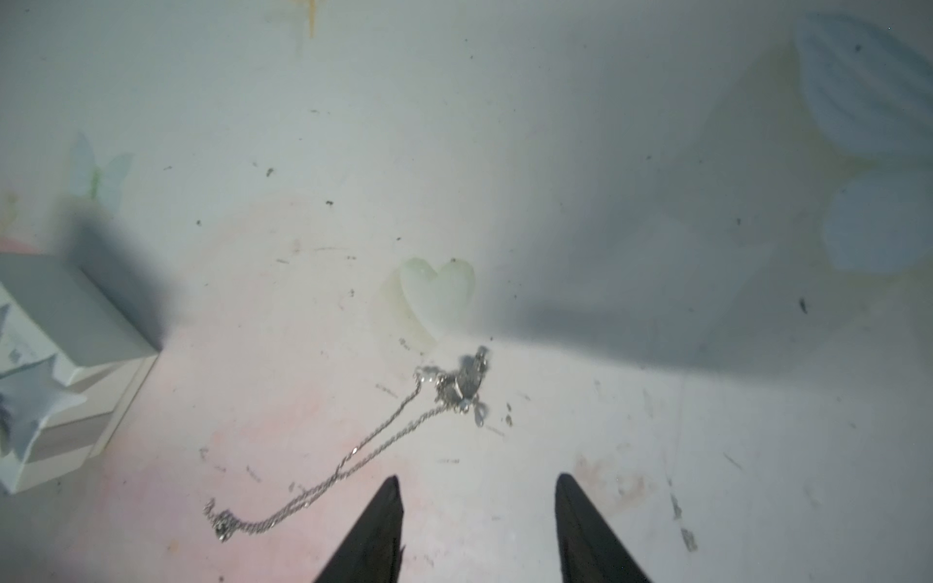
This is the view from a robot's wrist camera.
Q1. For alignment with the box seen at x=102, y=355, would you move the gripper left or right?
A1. left

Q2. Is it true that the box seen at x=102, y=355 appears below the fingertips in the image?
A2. no

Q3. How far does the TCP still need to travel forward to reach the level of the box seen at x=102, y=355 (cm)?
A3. 5.6

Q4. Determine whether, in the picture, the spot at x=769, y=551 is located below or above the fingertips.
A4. below

